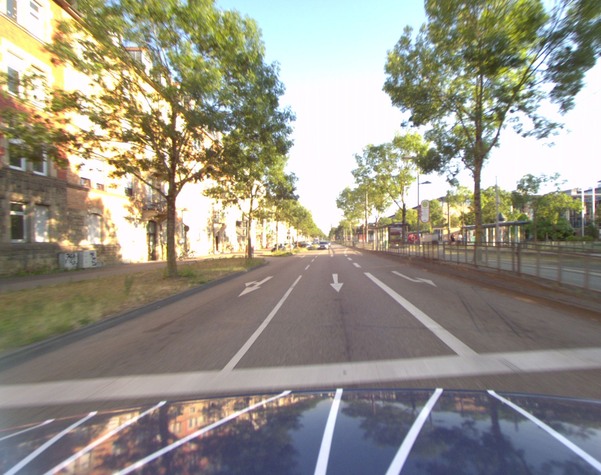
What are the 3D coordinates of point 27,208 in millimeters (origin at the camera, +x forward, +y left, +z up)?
(16585, 13176, 1419)

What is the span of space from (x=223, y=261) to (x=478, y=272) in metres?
19.1

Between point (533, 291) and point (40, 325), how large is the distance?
10.6 meters

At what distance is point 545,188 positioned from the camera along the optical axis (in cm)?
1938

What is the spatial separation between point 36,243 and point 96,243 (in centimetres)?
388

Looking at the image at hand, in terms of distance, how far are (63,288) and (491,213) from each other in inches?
2152

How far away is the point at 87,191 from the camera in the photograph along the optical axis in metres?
20.0

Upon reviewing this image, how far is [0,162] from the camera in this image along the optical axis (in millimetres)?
15359

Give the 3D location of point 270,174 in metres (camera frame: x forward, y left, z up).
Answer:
(21.65, 1.87, 4.46)

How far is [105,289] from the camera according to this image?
1143 cm

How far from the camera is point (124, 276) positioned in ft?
51.4

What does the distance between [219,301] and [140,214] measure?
1925cm

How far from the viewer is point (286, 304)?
7.99m

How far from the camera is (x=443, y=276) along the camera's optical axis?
36.3ft

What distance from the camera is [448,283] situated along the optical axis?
32.5ft

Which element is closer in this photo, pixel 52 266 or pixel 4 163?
pixel 4 163

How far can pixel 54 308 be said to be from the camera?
828 centimetres

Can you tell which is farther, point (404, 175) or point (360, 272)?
point (404, 175)

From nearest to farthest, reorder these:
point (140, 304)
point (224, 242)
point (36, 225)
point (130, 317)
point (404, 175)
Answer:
point (130, 317), point (140, 304), point (36, 225), point (404, 175), point (224, 242)

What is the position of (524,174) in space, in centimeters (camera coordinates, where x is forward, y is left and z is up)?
(2182, -1848, 514)

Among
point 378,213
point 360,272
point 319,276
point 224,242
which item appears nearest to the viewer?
point 319,276

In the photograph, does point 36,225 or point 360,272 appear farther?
point 36,225

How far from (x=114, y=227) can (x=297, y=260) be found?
13.1 metres
